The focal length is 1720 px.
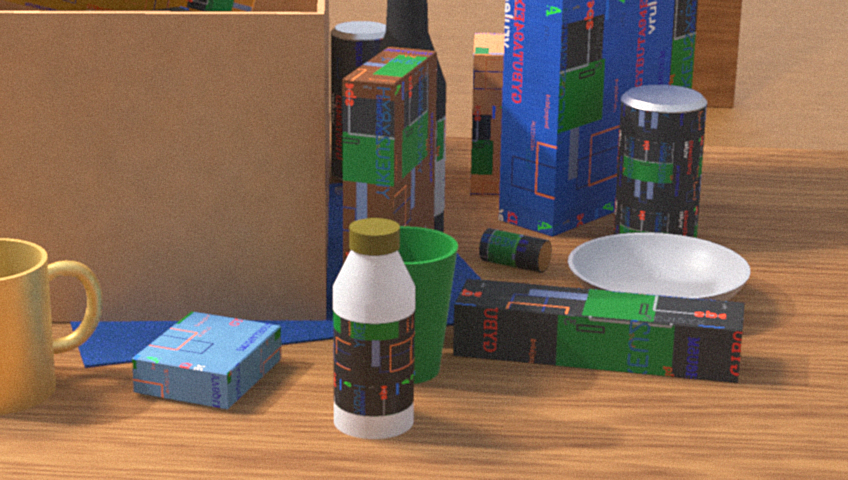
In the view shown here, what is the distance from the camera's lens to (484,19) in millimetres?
4944

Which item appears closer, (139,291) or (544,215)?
(139,291)

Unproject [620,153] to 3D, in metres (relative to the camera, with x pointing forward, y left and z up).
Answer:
(1.343, -0.153, 0.067)

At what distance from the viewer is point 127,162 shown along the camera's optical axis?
1.167m

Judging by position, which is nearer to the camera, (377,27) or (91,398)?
(91,398)

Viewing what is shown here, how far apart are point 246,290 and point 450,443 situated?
0.751ft

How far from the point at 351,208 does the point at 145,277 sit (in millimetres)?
159

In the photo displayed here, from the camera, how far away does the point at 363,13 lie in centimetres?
499.2

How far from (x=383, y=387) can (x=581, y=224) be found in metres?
0.414

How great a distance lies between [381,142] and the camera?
1.128 metres

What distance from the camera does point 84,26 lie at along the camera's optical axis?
113.3 centimetres

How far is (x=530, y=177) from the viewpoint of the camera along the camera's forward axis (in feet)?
4.537

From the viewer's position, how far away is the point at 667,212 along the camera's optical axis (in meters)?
1.333

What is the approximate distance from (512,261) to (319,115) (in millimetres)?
225

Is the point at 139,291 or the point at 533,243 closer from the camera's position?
the point at 139,291

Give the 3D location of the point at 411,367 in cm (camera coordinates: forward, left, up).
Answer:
(105.0, 0.8, -7.8)

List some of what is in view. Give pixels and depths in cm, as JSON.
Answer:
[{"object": "battery", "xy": [515, 250], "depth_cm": 130.4}, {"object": "box", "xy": [599, 330], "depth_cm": 113.7}]

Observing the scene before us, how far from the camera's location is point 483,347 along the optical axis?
1158mm
